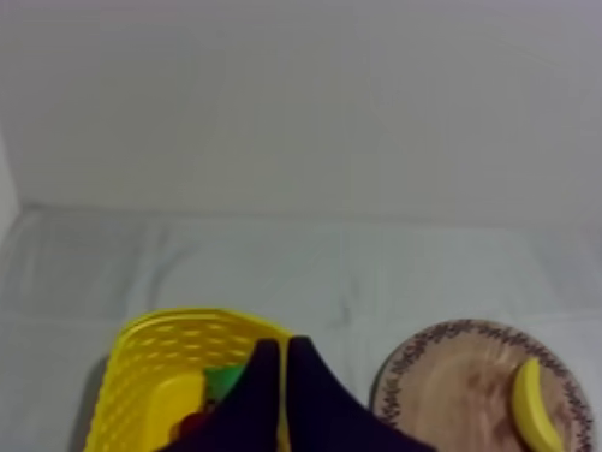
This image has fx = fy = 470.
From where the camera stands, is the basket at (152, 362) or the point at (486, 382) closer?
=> The basket at (152, 362)
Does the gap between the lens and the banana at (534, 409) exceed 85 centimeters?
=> Nope
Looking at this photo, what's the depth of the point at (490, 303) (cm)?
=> 64.3 centimeters
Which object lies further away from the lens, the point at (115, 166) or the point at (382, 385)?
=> The point at (115, 166)
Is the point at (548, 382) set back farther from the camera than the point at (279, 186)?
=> Nope
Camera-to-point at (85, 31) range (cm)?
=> 50.8 centimeters
